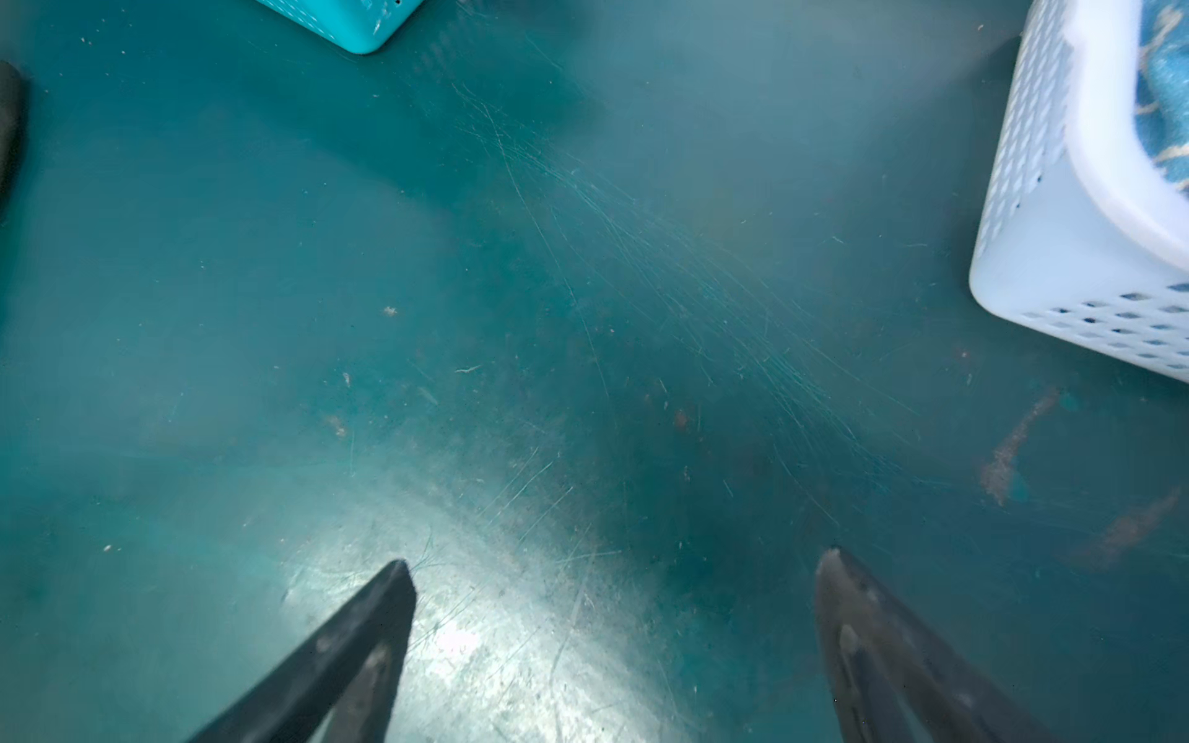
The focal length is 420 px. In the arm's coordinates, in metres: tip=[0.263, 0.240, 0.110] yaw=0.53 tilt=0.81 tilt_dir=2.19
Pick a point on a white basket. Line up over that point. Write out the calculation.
White basket: at (1079, 269)
Where the gripper would land: (610, 543)
Gap right in the picture ≈ 0.169 m
Gap up in the picture ≈ 0.088 m
Picture right, in the arm's axes = (cos(yaw), sin(yaw)) = (cos(0.53), sin(0.53)) = (0.863, 0.506)
Picture up, in the arm's axes = (-sin(yaw), cos(yaw)) = (-0.506, 0.863)
Move = gap right × picture right + gap up × picture up = 0.169 × (0.863, 0.506) + 0.088 × (-0.506, 0.863) = (0.101, 0.161) m
Target = tip + move = (0.263, 0.240) + (0.101, 0.161) = (0.364, 0.401) m
Length of the move = √(0.101² + 0.161²) = 0.190 m
Already lined up (within 0.02 m)? 0.190 ≥ 0.02, so no
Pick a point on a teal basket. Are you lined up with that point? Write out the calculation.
Teal basket: at (357, 32)
Where the gripper would land: (610, 543)
Gap right in the picture ≈ -0.157 m
Gap up in the picture ≈ 0.281 m
Picture right, in the arm's axes = (cos(yaw), sin(yaw)) = (cos(0.53), sin(0.53)) = (0.863, 0.506)
Picture up, in the arm's axes = (-sin(yaw), cos(yaw)) = (-0.506, 0.863)
Move = gap right × picture right + gap up × picture up = -0.157 × (0.863, 0.506) + 0.281 × (-0.506, 0.863) = (-0.278, 0.163) m
Target = tip + move = (0.263, 0.240) + (-0.278, 0.163) = (-0.015, 0.403) m
Length of the move = √((-0.278)² + 0.163²) = 0.322 m
Lined up (within 0.02 m)? 0.322 ≥ 0.02, so no
